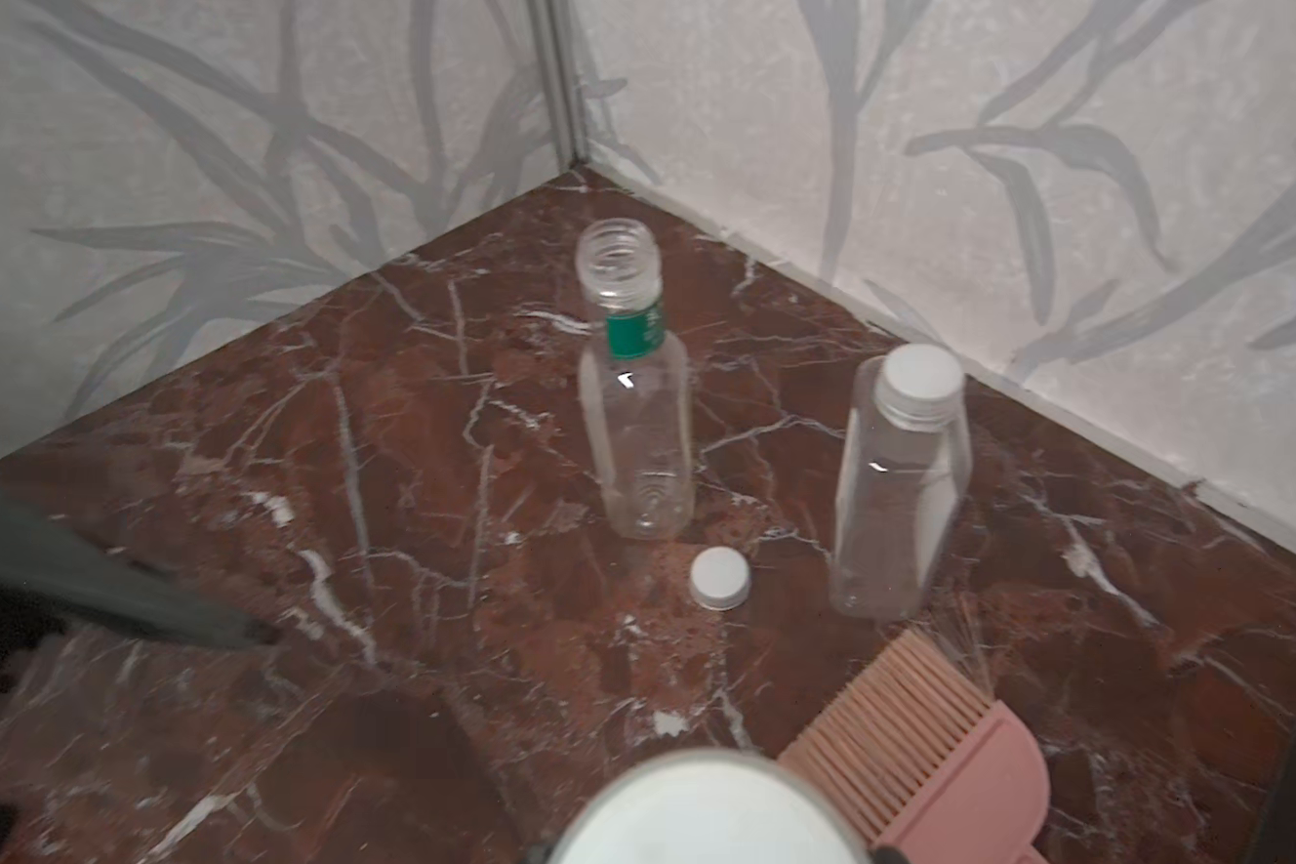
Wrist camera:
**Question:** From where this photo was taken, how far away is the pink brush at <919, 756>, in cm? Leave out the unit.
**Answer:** 36.7

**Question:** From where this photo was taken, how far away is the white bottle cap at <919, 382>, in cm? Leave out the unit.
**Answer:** 31.8

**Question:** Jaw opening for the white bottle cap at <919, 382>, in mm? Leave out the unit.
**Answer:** 41

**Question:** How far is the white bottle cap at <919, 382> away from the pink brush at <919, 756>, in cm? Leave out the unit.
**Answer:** 19.3

